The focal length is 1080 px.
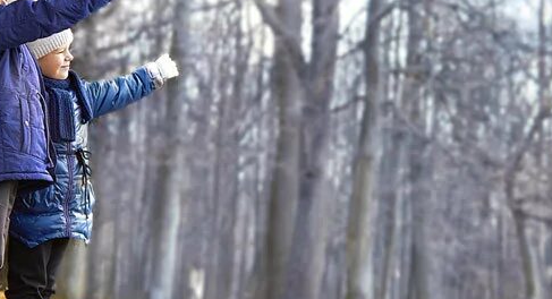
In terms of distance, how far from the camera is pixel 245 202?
136 feet

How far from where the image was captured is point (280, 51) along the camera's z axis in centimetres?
1785

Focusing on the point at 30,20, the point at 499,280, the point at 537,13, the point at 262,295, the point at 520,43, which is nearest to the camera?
the point at 30,20

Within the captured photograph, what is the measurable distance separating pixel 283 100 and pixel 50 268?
42.2 ft

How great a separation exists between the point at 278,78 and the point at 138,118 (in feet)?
57.5

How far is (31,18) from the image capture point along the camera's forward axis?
4.32 metres

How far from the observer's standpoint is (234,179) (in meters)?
33.6

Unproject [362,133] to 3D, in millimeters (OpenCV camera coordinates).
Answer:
(1481, -282, 18566)

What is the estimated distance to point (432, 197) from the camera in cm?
2780

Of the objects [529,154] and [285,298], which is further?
[529,154]

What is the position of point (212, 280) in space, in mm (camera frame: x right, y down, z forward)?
(-2135, 4489, 37776)

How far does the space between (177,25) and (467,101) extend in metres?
4.78

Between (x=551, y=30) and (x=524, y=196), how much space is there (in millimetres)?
6079

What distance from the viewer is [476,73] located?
16602 millimetres

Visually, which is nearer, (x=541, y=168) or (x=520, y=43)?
(x=520, y=43)

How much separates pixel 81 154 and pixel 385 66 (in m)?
16.4

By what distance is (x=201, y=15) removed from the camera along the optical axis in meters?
30.2

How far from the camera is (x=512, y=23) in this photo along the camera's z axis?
16383mm

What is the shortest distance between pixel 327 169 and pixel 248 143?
55.1ft

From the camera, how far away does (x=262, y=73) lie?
33.7 metres

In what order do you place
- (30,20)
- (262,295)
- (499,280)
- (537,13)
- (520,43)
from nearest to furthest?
1. (30,20)
2. (520,43)
3. (262,295)
4. (537,13)
5. (499,280)

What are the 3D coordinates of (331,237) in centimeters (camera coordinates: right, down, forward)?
(169, 265, 3280)

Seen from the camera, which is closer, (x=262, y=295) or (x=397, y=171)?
(x=262, y=295)
